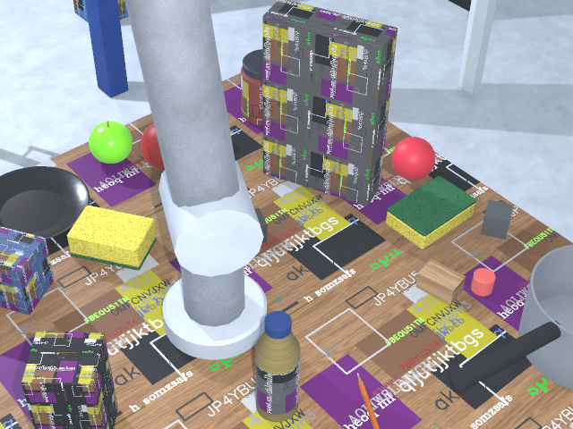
Q1. How far off is the sponge @ (112, 237) from whoever took this picture?
[1] 1.28 m
[2] 2.64 m
[3] 11.16 m
[4] 5.43 m
A1. 1

Q2. Which is further off, the box @ (70, 382) or the plate @ (41, 200)?
[1] the box
[2] the plate
A2. 2

Q3. Out of pixel (309, 124) and pixel (262, 401), which is closer in?
[1] pixel (309, 124)
[2] pixel (262, 401)
A3. 2

